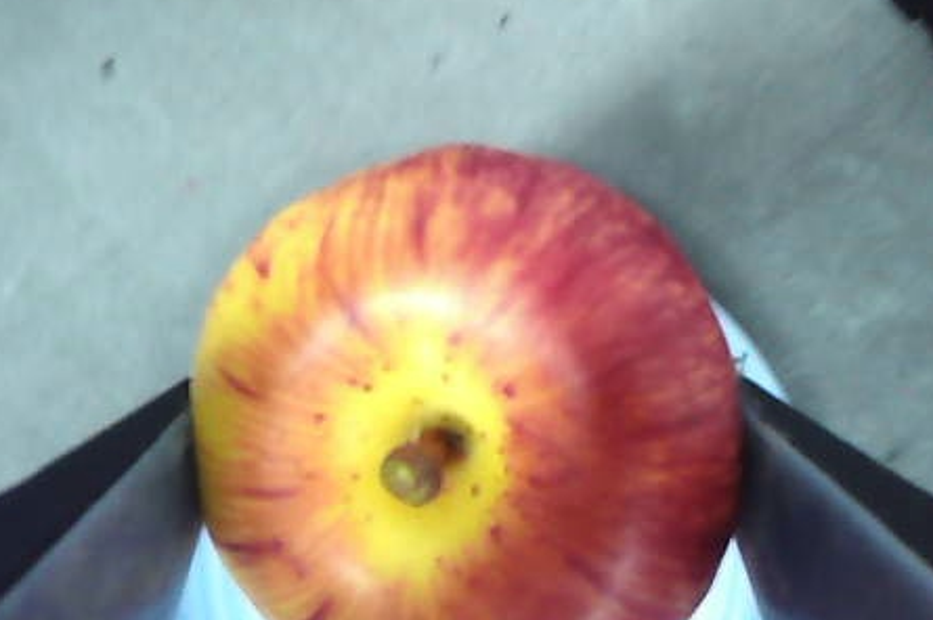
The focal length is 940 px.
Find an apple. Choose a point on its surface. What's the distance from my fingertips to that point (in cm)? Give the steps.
Where the fingertips would meet: at (473, 399), depth ≈ 13.4 cm
Apple: at (468, 413), depth ≈ 10.4 cm
Ahead = object depth − fingertip depth = 10.4 − 13.4 = -3.0 cm
Right of the fingertips ≈ 0.0 cm
Down from the fingertips ≈ -0.4 cm
Straight-line distance = √(ahead² + right² + down²) = √((-3.0)² + 0.0² + (-0.4)²) = 3.0 cm
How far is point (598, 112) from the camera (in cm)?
30.5
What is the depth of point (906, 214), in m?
0.318
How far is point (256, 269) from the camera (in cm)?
11.4
